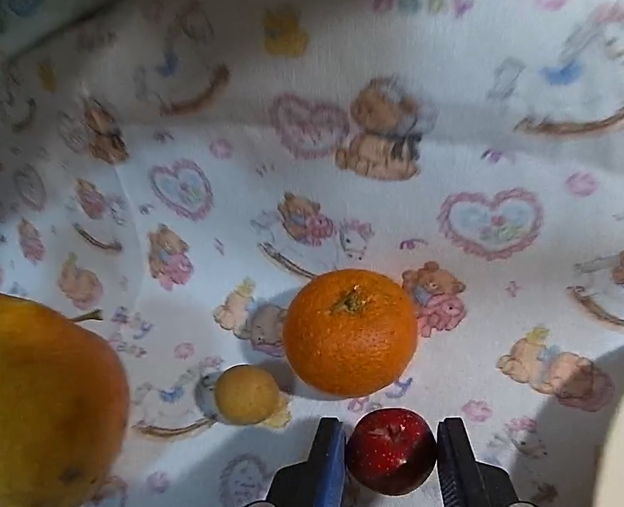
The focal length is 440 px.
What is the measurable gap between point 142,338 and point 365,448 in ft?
0.455

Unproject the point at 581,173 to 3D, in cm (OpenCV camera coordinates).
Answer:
(8.5, -2.9, 11.9)

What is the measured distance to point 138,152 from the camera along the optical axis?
0.614ft

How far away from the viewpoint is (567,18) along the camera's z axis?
92 mm

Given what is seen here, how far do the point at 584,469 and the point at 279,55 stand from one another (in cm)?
17.8

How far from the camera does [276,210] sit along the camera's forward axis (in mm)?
178

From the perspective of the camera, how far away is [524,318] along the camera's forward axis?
161 mm

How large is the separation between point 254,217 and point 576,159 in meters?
0.128

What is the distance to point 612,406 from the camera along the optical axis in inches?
5.22

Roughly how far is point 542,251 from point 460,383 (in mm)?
61

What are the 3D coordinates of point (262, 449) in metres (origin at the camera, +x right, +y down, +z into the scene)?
(-0.021, 0.073, 0.153)

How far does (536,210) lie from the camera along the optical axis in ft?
0.443

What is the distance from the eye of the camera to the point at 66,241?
0.814ft

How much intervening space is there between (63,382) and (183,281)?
10.7 centimetres

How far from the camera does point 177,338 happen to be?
0.669ft

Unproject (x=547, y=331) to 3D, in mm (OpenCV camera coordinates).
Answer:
(96, 31, 158)

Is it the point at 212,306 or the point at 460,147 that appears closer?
the point at 460,147

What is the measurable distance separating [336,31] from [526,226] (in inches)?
3.64

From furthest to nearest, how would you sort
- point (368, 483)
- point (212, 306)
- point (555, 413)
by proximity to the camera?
point (212, 306) > point (555, 413) > point (368, 483)

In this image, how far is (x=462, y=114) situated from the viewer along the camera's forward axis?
0.405 feet

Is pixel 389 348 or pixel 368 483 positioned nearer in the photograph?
pixel 368 483

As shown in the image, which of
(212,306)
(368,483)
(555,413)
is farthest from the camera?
(212,306)

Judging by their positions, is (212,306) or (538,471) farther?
(212,306)
